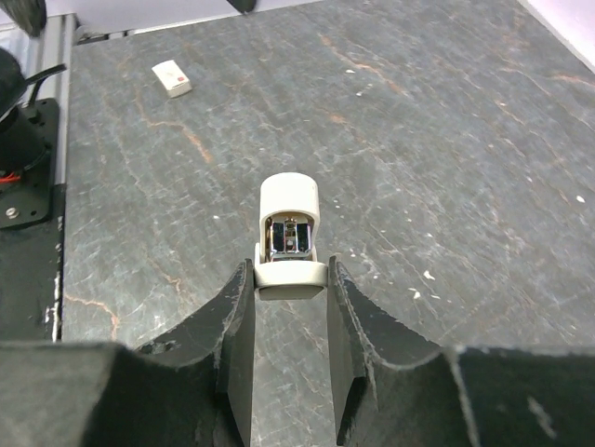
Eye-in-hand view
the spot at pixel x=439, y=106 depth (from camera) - 518 millimetres.
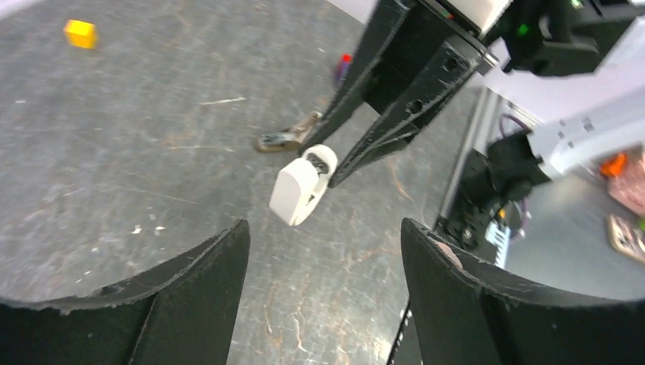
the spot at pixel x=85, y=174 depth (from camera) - 404 millimetres.
